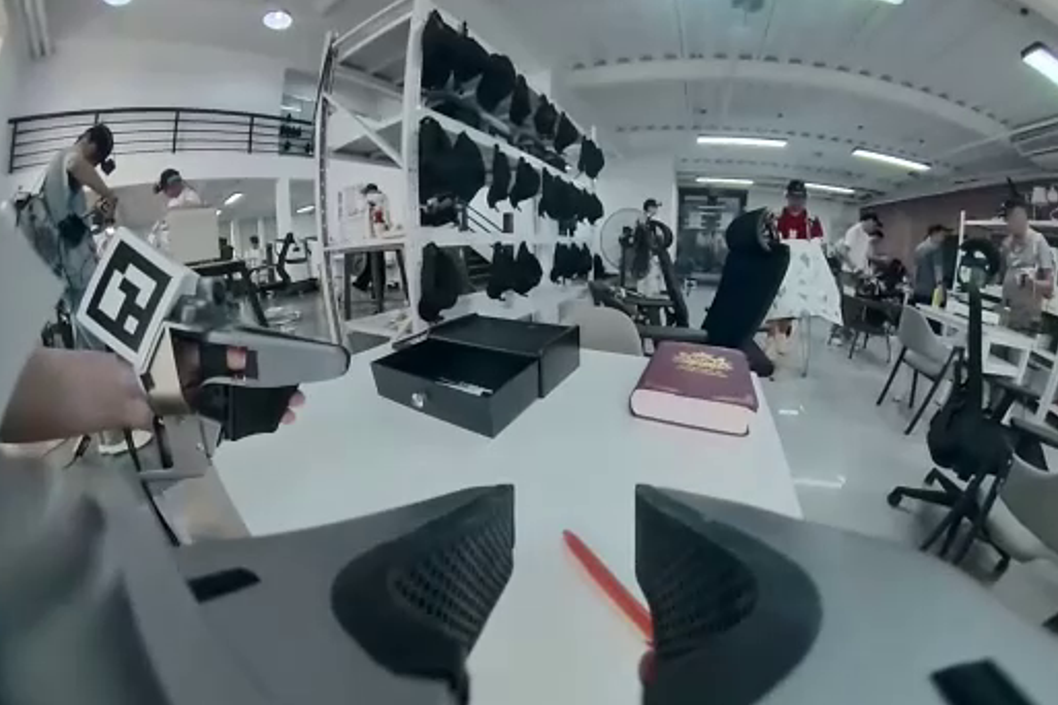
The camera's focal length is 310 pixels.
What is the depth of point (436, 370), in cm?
54.5
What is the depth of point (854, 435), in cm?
146.6
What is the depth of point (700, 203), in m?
4.109
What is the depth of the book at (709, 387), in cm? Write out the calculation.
Real size ≈ 15.2 cm
Edges: (643, 375), (756, 396)
Apparent size = sqrt((756 - 643)^2 + (396 - 375)^2) = 115 px
Depth = focal length * real size / apparent size = 310 * 15.2 / 115 = 41.0 cm
